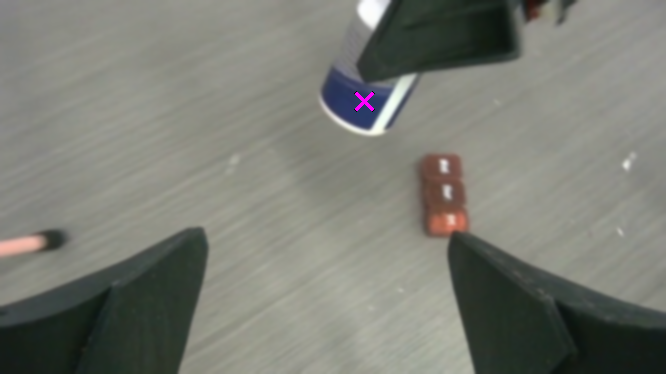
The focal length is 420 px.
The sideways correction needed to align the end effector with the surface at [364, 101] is 2 centimetres right.
